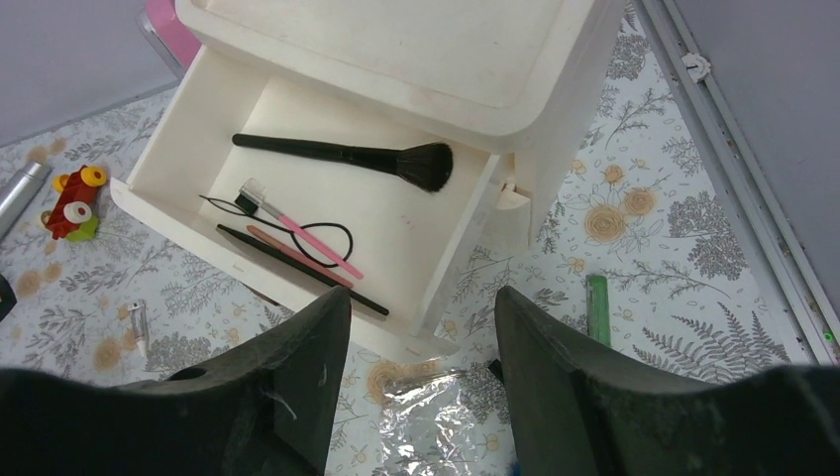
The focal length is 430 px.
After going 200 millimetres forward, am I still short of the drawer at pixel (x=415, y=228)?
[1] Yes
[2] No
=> [2]
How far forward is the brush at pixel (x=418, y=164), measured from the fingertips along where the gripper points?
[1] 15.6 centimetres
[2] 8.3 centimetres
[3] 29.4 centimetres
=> [1]
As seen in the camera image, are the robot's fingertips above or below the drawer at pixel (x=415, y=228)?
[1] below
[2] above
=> [1]
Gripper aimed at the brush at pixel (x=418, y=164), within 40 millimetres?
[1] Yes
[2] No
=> [2]
